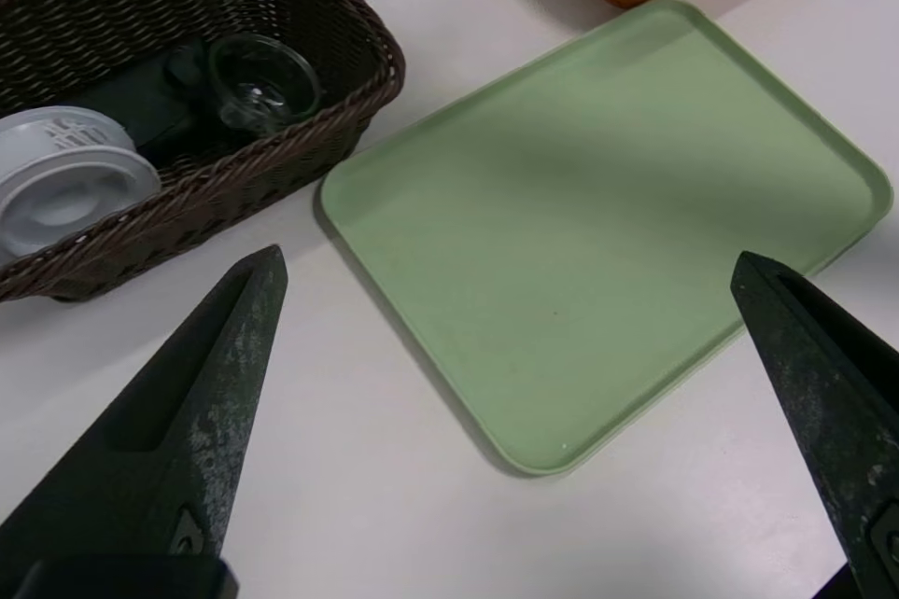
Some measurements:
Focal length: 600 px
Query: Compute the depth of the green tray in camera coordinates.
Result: 44.9 cm
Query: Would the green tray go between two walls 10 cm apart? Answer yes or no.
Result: no
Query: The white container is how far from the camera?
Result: 32.5 cm
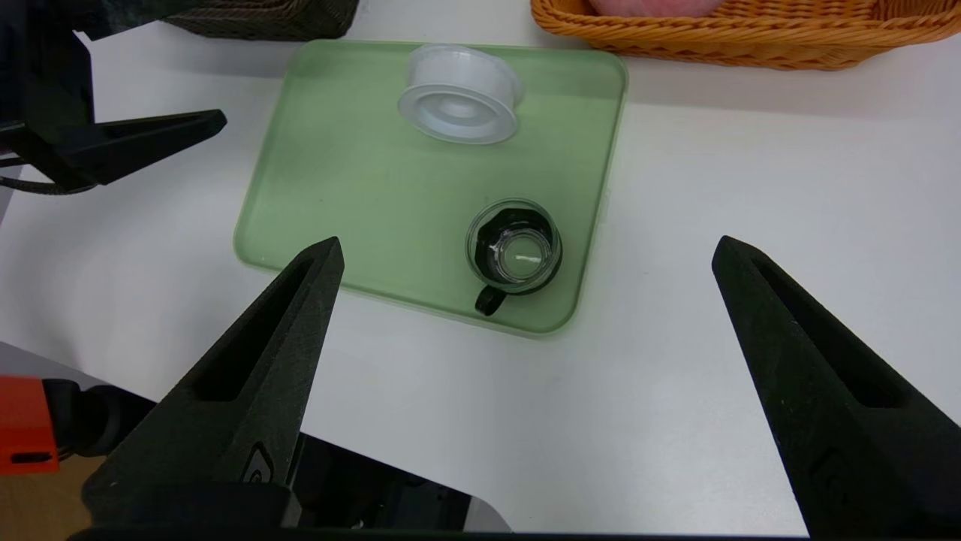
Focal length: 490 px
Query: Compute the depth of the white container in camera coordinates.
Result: 42.1 cm
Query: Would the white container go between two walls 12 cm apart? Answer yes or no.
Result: yes
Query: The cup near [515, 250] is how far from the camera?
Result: 44.0 cm
